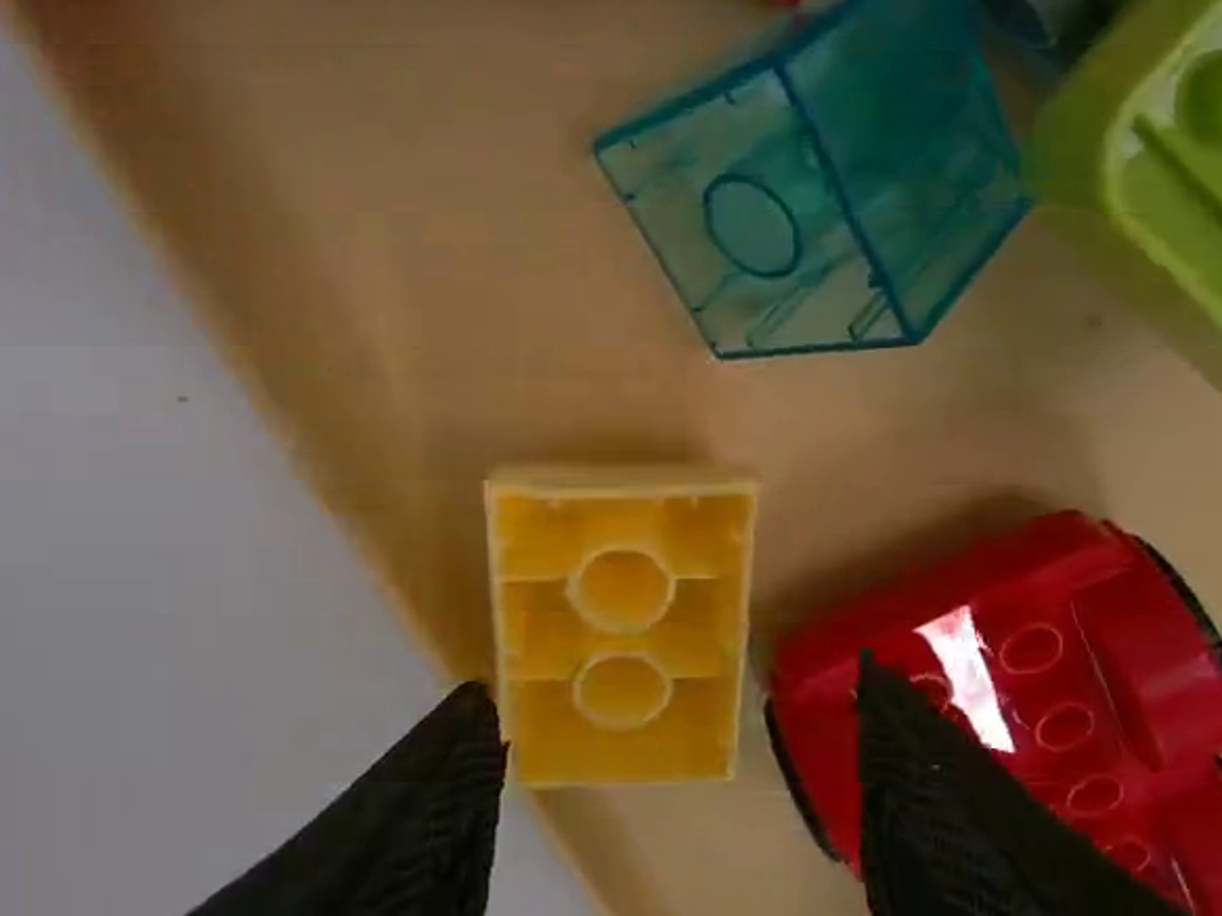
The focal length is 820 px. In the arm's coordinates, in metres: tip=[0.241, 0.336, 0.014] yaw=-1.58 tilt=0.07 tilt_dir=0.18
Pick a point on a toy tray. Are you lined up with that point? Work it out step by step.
Toy tray: at (342, 135)
Going straight down, the gripper lands at: (679, 635)
Error right in the picture: about -0.043 m
Error up in the picture: about 0.063 m
Picture right, in the arm's axes = (cos(yaw), sin(yaw)) = (cos(-1.58), sin(-1.58)) = (-0.009, -1.000)
Picture up, in the arm's axes = (-sin(yaw), cos(yaw)) = (1.000, -0.009)
Move = error right * picture right + error up * picture up = -0.043 * (-0.009, -1.000) + 0.063 * (1.000, -0.009) = (0.063, 0.042) m
New position = tip + move = (0.241, 0.336) + (0.063, 0.042) = (0.304, 0.378) m
Length of the move = sqrt(0.063^2 + 0.042^2) = 0.076 m
Lined up (within 0.02 m)? 0.076 >= 0.02, so no
